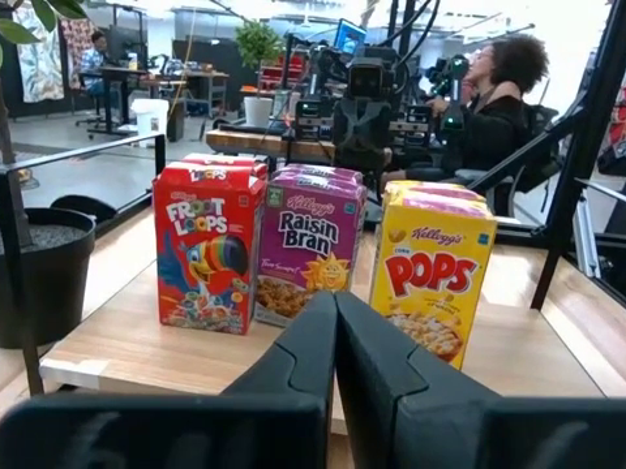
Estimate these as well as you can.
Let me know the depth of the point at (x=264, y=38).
1.93 m
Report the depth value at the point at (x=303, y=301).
0.34 m
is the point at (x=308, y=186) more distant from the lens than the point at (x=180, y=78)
no
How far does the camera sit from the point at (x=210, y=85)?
4.49 m
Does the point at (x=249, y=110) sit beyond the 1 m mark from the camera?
yes
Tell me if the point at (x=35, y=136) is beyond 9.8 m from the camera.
no
